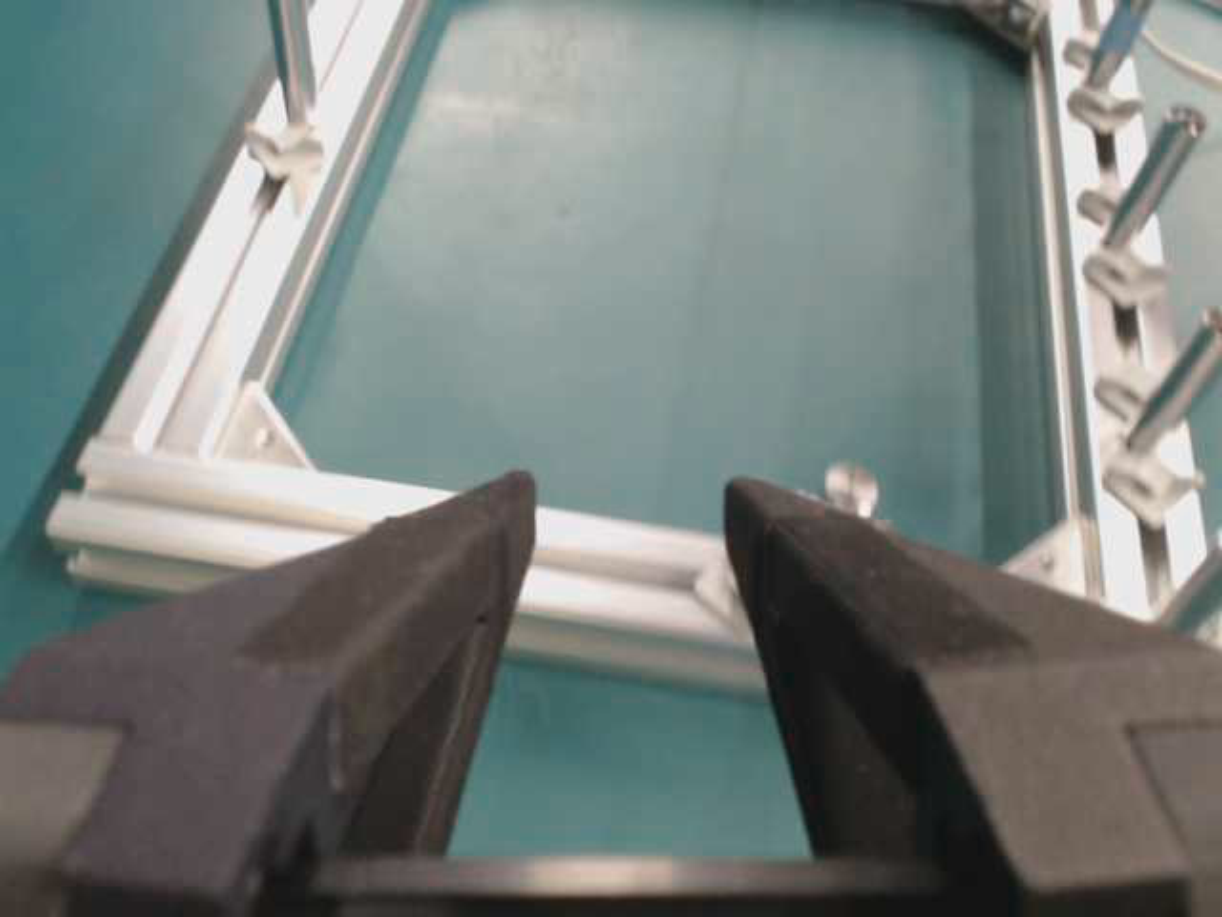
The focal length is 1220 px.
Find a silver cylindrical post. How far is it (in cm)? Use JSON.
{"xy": [1180, 128], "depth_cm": 35.2}
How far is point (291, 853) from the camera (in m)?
0.071
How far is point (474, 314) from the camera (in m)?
0.403
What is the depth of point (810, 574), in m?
0.109
